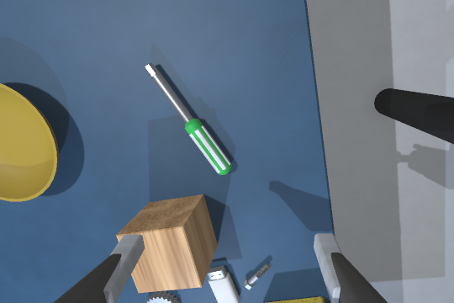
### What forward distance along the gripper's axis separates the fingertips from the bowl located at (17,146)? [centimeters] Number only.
15.0

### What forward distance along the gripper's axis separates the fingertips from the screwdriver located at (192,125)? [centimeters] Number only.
12.1

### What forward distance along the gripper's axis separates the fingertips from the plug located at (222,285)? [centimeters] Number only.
11.0

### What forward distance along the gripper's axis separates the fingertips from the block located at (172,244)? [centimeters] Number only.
7.1

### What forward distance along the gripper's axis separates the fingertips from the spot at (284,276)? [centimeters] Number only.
11.3

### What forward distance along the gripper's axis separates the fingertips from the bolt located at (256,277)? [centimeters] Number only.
10.9

